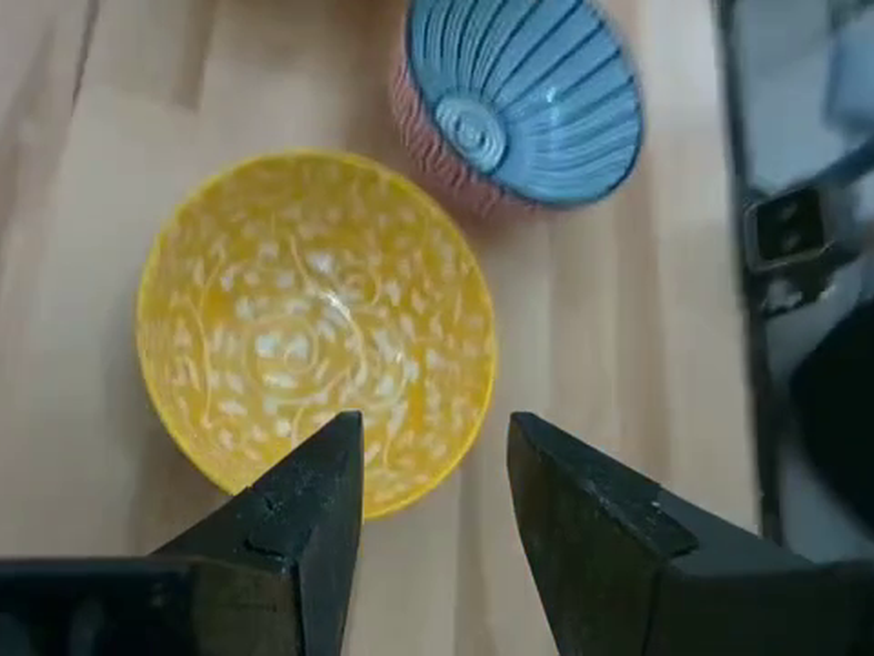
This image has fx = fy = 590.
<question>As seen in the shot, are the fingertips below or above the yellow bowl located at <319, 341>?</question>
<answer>below</answer>
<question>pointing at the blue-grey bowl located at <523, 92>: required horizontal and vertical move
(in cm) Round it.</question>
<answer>right 6 centimeters / up 7 centimeters</answer>
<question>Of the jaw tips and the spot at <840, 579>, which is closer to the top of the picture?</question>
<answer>the jaw tips</answer>
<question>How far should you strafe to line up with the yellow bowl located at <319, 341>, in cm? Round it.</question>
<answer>left 4 centimeters</answer>
